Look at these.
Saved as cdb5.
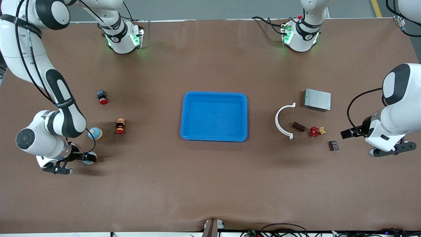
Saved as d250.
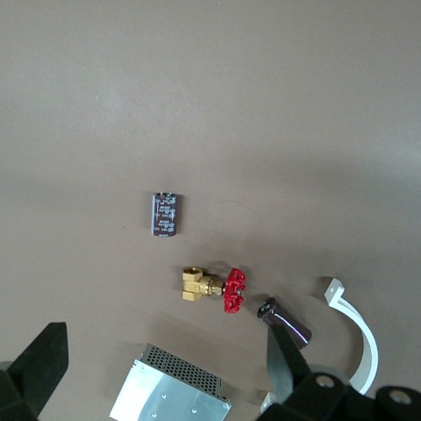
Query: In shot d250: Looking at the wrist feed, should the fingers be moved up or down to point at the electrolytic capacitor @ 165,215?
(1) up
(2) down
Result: 1
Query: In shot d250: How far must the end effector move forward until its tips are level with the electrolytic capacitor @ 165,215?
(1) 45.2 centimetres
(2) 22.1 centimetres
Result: 2
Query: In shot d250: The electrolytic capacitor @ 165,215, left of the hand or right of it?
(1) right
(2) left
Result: 2
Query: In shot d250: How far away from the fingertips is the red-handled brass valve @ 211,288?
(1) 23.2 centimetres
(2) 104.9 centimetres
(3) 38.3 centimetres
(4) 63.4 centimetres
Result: 1
